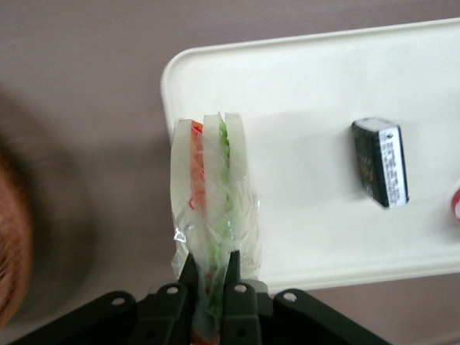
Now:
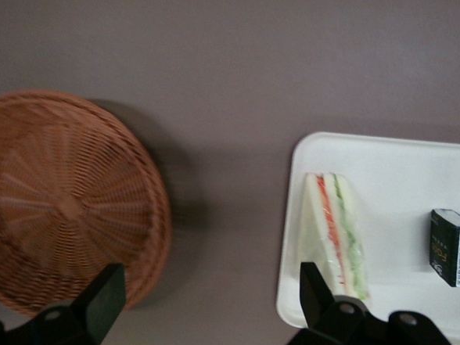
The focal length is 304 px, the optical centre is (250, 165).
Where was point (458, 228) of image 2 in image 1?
[376, 133]
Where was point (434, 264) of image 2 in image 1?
[365, 188]
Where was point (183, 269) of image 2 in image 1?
[79, 260]
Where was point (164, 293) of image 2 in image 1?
[67, 293]
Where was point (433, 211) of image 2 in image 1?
[353, 124]
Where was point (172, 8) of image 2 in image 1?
out of view
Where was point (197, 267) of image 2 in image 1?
[95, 254]
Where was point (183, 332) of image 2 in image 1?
hidden
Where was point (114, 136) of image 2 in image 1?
out of view
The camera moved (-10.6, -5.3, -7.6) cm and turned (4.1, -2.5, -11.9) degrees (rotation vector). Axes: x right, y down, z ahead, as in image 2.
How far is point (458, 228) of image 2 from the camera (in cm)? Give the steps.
In image 1: (376, 133)
Lens distortion: small
With the camera's turn undone = (376, 133) rotated by (-4.1, 2.5, 11.9) degrees = (393, 183)
Parallax in x = 393 − 458 = -65 px
Pixels from centre = 393 − 250 = 143 px
Depth = (focal length × move right − pixels from centre × move ahead) ÷ parallax = (304 × (-10.6) − 143 × (-7.6)) ÷ (-65) = (-3222.4 − (-1086.8)) ÷ (-65) = -2135.6 ÷ (-65) = 32.9 cm
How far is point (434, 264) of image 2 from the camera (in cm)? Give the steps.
In image 1: (365, 188)
Lens distortion: small
With the camera's turn undone = (365, 188) rotated by (-4.1, 2.5, 11.9) degrees = (372, 236)
Parallax in x = 372 − 434 = -62 px
Pixels from centre = 372 − 250 = 122 px
Depth = (focal length × move right − pixels from centre × move ahead) ÷ parallax = (304 × (-10.6) − 122 × (-7.6)) ÷ (-62) = (-3222.4 − (-927.2)) ÷ (-62) = -2295.2 ÷ (-62) = 37.0 cm
